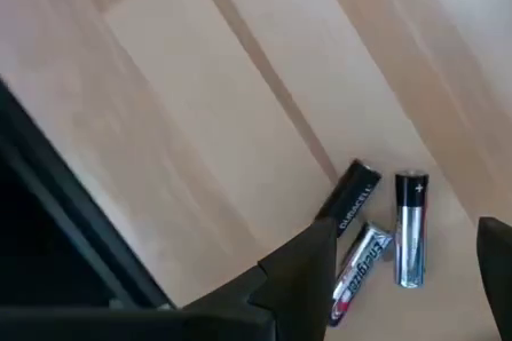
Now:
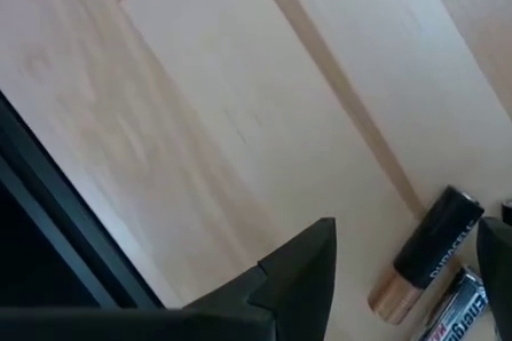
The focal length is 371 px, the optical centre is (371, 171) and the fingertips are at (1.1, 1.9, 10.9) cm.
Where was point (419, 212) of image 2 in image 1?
[334, 179]
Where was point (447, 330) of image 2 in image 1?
[353, 268]
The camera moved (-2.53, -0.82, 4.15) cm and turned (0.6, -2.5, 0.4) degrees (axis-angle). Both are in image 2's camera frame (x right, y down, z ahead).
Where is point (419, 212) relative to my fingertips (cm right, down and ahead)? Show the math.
Match in image 1: (334, 179)
Lens distortion: small
Corrected for the turn = (334, 179) rotated by (-0.6, 2.5, -0.4) degrees = (350, 183)
Parallax in x = 350 - 419 = -69 px
Pixels from centre = 350 - 371 = -21 px
Depth = (focal length · move right - pixels from centre · move ahead) / parallax = (371 · (-2.53) - (-21) · 4.15) / (-69) = (-938.63 - (-87.15)) / (-69) = -851.48 / (-69) = 12.3 cm
Right of the camera = (x - centre x) · depth / focal length = (419 - 371) · 12.3 / 371 = 1.6 cm
Down from the camera = (y - centre y) · depth / focal length = (212 - 171) · 12.3 / 371 = 1.4 cm
From the fingertips = (right, down, depth) - fingertips = (1.6, 1.4, 12.3) - (1.1, 1.9, 10.9) = (0.5, -0.5, 1.4) cm
Would the fingertips close on that exact spot? maybe
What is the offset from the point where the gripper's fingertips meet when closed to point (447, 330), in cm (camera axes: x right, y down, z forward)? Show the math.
Match in image 1: (353, 268)
Lens distortion: small
Corrected for the turn = (353, 268) rotated by (-0.6, 2.5, -0.4) degrees = (370, 272)
Parallax in x = 370 - 447 = -77 px
Pixels from centre = 370 - 371 = -1 px
Depth = (focal length · move right - pixels from centre · move ahead) / parallax = (371 · (-2.53) - (-1) · 4.15) / (-77) = (-938.63 - (-4.15)) / (-77) = -934.48 / (-77) = 12.1 cm
Right of the camera = (x - centre x) · depth / focal length = (447 - 371) · 12.1 / 371 = 2.5 cm
Down from the camera = (y - centre y) · depth / focal length = (330 - 171) · 12.1 / 371 = 5.2 cm
From the fingertips = (right, down, depth) - fingertips = (2.5, 5.2, 12.1) - (1.1, 1.9, 10.9) = (1.4, 3.3, 1.2) cm
Would the fingertips close on that exact spot? no
